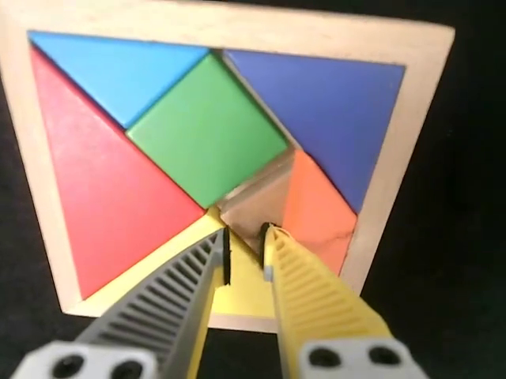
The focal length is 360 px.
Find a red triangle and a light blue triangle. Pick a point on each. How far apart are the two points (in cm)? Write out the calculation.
Red triangle: at (88, 190), depth ≈ 12.1 cm
Light blue triangle: at (119, 66), depth ≈ 10.1 cm
Offset across the image ≈ 3.9 cm
Depth offset = 12.1 − 10.1 = 2.0 cm
Straight-line distance = √(offset across the image² + depth offset²) = √(3.9² + 2.0²) = 4.4 cm
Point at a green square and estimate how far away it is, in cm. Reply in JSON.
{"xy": [207, 130], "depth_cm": 10.8}
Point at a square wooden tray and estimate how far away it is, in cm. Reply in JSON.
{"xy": [238, 30], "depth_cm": 9.5}
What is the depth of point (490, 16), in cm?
9.1
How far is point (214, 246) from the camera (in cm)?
11.2
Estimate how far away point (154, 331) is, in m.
0.082
